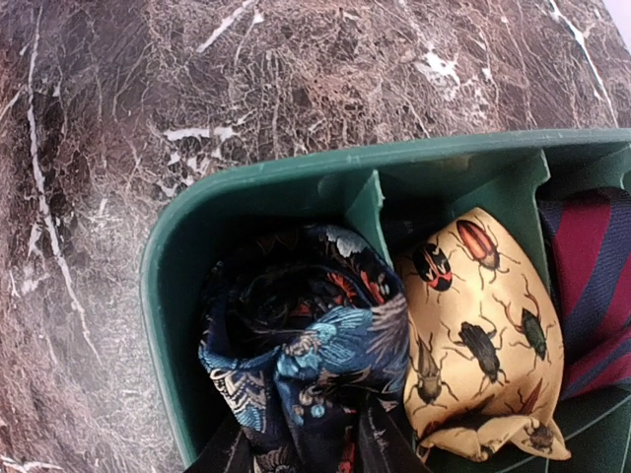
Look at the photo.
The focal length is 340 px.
- Side of the green tray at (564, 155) with respect to the end effector: left or right? Tell me briefly.
- Going by the photo, right.
- In the tool frame, what's the up-or-down component of the offset to the green tray from the tool axis, in centimetres? Answer in a sentence.
- Go 7.3 centimeters up.
- Say the move that gets the fingers lined up with the floral cloth at (299, 312). Use centimetres. Reply in plain English.
- Needs 0.3 centimeters left and 1.8 centimeters up to point at the floral cloth at (299, 312).
- Along the approach direction, how far must the gripper still advance to reach the green tray, in centimetres? Tell me briefly.
- Around 3.6 centimeters forward.
- What's the along-axis gap between the gripper tips and the floral cloth at (299, 312), in centimetres? Tell me briefly.
- Around 2.6 centimeters forward.
